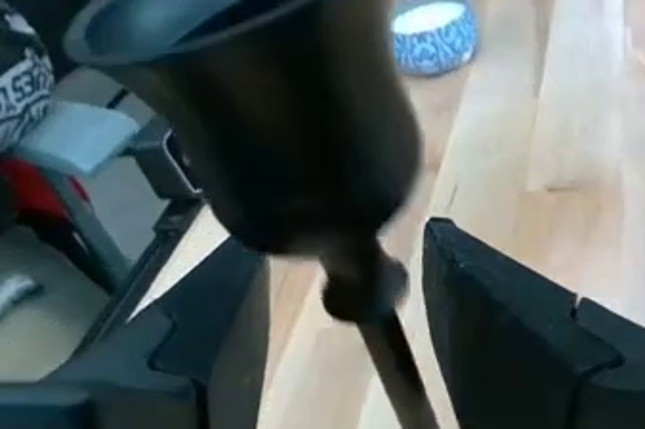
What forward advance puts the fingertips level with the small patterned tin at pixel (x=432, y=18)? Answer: The small patterned tin at pixel (x=432, y=18) is 321 millimetres ahead.
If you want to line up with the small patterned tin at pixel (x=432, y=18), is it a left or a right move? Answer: Right, as far as I can tell.
